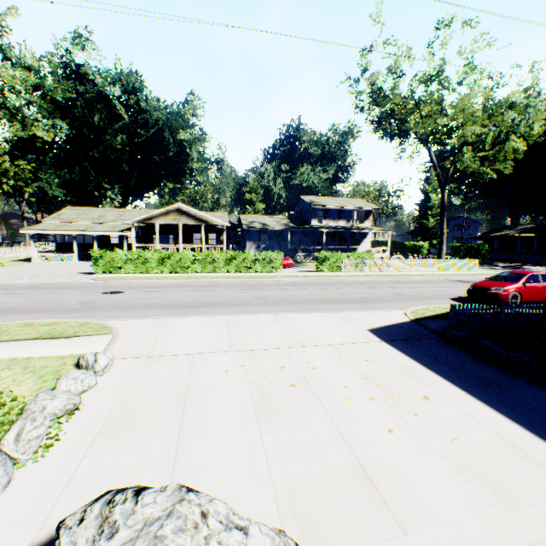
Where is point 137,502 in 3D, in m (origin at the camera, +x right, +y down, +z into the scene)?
(-0.97, 1.64, 1.95)

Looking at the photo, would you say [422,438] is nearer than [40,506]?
No

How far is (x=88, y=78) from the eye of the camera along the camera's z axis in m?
49.0

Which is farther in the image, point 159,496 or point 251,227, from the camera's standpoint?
point 251,227

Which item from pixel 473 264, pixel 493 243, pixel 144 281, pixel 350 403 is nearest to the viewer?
pixel 350 403

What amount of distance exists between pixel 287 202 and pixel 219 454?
6164 cm

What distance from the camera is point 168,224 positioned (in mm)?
34406

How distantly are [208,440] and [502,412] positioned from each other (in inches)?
207

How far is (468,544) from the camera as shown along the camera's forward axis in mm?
2799

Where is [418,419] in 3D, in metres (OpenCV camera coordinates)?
(2.53, 2.55, 4.75)

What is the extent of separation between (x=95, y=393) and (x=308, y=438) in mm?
4157

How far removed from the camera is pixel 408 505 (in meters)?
3.20

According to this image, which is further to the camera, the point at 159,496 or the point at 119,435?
the point at 119,435

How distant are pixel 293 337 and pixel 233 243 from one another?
53.7 metres

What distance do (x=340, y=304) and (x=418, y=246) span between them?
2094 inches

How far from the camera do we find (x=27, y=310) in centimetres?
1086

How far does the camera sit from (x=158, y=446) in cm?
402

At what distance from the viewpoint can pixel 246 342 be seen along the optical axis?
316 inches

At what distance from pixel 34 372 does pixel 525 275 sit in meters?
19.1

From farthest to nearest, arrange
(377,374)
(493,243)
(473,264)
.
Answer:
(493,243) > (473,264) > (377,374)

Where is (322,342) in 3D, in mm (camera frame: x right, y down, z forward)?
(1470, 2083, 8180)

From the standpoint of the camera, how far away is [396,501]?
3252 millimetres

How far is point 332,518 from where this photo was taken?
9.96 ft
